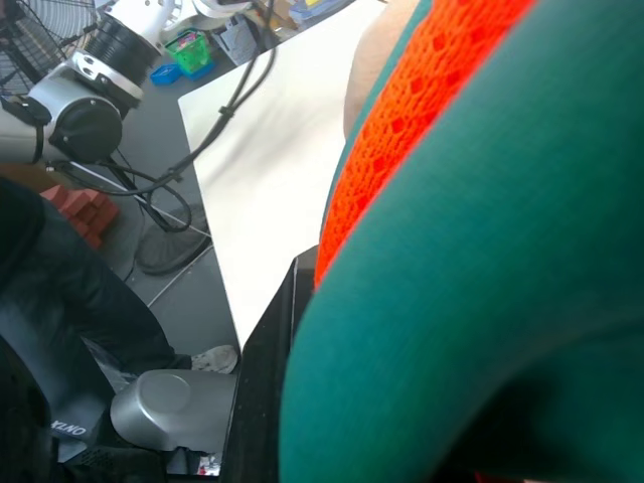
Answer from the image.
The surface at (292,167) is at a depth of 422 millimetres.
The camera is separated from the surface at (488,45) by 54 millimetres.
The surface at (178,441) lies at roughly 400 millimetres from the camera.
